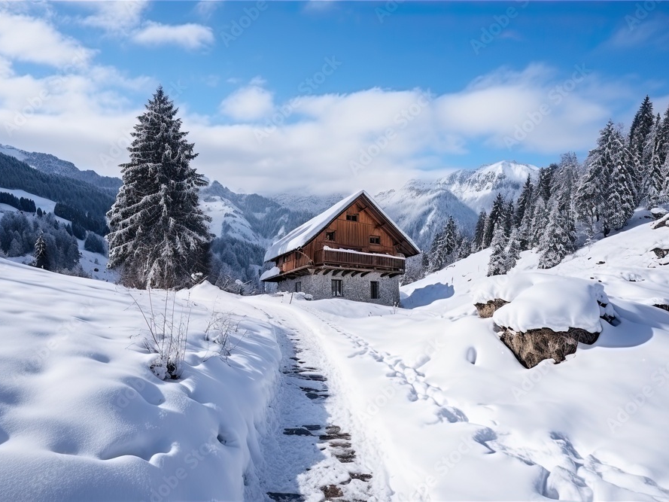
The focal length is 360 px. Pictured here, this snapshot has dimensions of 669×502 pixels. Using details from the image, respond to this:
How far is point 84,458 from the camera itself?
230 cm

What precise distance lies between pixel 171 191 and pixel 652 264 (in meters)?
30.1

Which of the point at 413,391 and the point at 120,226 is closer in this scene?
the point at 413,391

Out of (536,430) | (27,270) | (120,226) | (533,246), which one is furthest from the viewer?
(533,246)

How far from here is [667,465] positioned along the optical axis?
3.77 m

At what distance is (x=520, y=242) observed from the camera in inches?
2034

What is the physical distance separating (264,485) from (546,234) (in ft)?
140

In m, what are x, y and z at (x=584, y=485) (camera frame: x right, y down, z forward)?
(2.44, 2.29, 3.44)

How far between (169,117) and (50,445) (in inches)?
1000

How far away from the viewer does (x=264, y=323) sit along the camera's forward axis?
458 inches

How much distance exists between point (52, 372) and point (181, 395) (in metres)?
1.13

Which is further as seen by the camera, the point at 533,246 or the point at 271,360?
the point at 533,246

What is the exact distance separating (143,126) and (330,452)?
2453 centimetres

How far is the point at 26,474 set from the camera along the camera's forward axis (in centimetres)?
202

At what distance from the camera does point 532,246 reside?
4926cm

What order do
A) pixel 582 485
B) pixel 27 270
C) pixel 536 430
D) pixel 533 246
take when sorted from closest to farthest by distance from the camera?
pixel 582 485 → pixel 536 430 → pixel 27 270 → pixel 533 246

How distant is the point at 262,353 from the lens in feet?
23.2

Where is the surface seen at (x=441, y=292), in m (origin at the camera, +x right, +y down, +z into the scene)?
(10.43, 4.05, 34.60)

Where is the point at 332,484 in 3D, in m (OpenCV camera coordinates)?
(-0.01, 2.43, 3.71)

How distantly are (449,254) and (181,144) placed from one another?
5745 centimetres

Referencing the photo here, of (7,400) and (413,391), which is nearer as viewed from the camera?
(7,400)

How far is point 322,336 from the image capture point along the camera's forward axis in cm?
1108

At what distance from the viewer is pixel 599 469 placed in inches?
150
